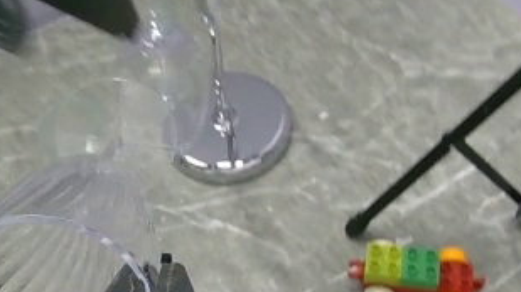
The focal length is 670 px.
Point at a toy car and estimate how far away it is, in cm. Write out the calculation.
Position in the image: (439, 274)
Opposite edges: (347, 271), (481, 287)
Apparent size = √((481 − 347)² + (287 − 271)²) = 135 px
Real size ≈ 11.9 cm
Distance = focal length × real size / apparent size = 670 × 11.9 / 135 = 59.1 cm
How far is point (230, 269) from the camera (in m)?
0.671
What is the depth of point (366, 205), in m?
0.685
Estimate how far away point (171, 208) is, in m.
0.721
